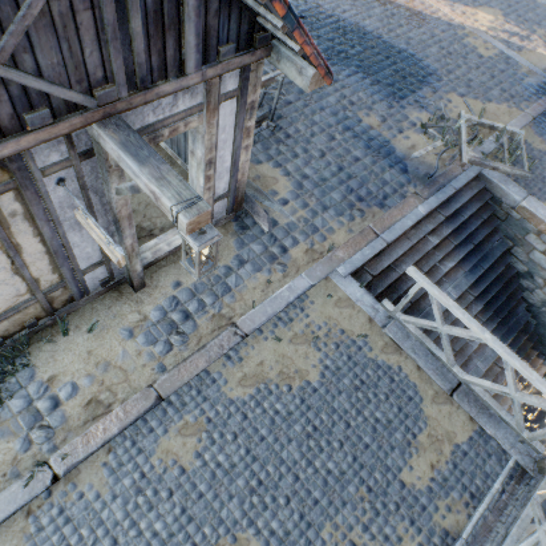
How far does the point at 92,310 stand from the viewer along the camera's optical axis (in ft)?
19.8

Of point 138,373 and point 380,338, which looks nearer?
point 138,373

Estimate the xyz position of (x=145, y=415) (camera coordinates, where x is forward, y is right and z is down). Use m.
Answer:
(5.36, -1.63, 1.83)

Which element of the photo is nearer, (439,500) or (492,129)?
(439,500)

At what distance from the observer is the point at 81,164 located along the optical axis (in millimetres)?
4394

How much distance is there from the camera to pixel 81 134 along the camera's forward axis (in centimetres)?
416

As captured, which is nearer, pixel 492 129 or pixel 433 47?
pixel 492 129

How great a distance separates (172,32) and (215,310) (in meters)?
3.67

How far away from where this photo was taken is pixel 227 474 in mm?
5133

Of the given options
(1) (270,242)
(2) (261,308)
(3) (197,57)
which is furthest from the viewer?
(1) (270,242)

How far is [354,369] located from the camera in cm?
616

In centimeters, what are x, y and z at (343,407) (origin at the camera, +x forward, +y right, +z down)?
(583, 98, 188)

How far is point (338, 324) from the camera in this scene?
6525 millimetres

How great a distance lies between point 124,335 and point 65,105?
10.7 ft

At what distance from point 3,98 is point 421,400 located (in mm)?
5919

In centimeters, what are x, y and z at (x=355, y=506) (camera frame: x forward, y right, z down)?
(516, 103, 293)

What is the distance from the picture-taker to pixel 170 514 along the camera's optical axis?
4809 millimetres

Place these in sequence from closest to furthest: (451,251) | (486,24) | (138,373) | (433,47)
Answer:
1. (138,373)
2. (451,251)
3. (433,47)
4. (486,24)

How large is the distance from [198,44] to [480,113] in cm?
786

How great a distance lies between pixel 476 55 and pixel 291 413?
436 inches

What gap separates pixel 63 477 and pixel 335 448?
3.33 meters

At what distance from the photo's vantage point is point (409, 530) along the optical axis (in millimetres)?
5102

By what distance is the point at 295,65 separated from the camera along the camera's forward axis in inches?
180
